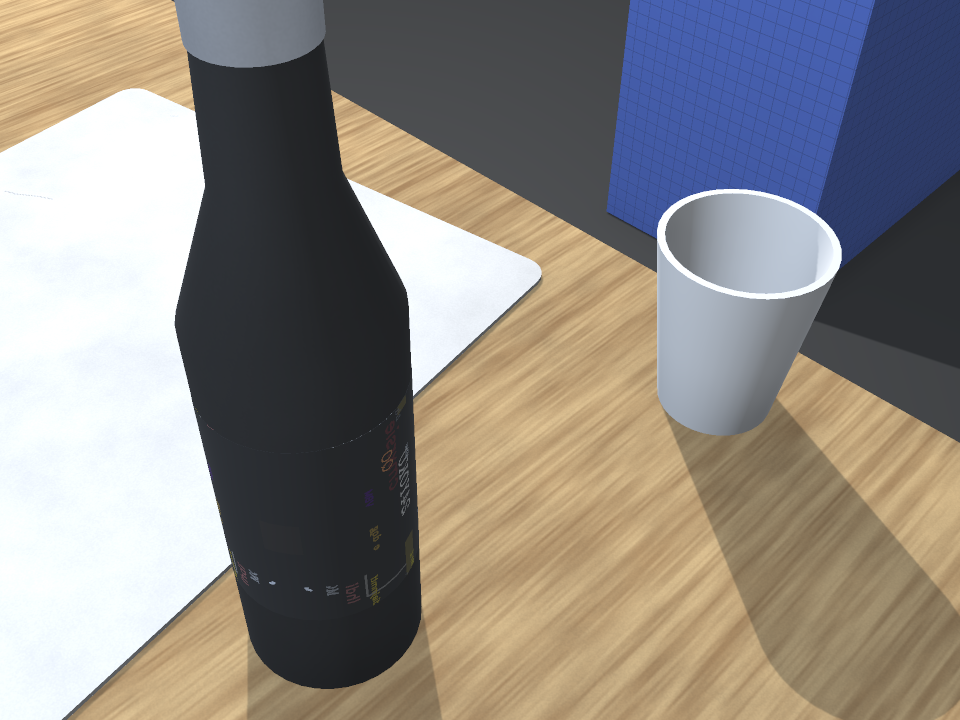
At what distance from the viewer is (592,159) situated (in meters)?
2.010

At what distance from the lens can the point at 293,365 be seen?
0.838 ft

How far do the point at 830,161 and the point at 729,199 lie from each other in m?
1.173

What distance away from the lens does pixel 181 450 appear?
0.424 m

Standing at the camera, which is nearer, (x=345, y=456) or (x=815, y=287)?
(x=345, y=456)

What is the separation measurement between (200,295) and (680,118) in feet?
4.914

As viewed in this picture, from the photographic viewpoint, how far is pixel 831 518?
40.6 cm

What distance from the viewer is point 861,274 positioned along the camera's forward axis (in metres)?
1.769

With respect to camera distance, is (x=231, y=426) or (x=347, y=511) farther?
(x=347, y=511)

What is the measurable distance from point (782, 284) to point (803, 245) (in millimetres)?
21

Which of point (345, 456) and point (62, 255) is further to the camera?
point (62, 255)

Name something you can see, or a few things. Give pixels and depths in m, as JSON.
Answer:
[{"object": "cup", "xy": [726, 329], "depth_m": 0.389}]

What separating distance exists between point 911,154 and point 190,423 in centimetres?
158.6

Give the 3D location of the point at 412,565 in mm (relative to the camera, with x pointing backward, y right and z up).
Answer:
(-340, -21, -65)

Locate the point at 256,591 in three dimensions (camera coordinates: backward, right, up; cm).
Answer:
(-32.4, -6.7, -7.0)

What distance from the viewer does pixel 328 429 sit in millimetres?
270

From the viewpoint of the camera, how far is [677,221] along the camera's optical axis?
1.365 ft

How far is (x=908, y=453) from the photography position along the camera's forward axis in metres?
0.431
